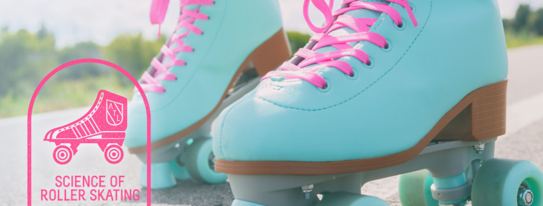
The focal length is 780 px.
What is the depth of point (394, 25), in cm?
63.6
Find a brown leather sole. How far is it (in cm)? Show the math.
Position in the image: (451, 126)
Edge pixels: (217, 170), (505, 111)
Span in pixels = sqrt((505 - 217)^2 + (170 - 111)^2) = 294 px
Real span ≈ 24.8 cm
Distance from the camera = focal length * real span / span in pixels = 780 * 24.8 / 294 = 65.8 cm
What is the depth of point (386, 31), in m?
0.634
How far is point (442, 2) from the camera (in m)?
0.648
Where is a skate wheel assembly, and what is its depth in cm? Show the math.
Position in the image: (202, 162)
Edge pixels: (194, 141), (212, 183)
Span in pixels = sqrt((212 - 194)^2 + (183 - 141)^2) = 46 px
Real span ≈ 5.3 cm
Distance from the camera = focal length * real span / span in pixels = 780 * 5.3 / 46 = 89.9 cm
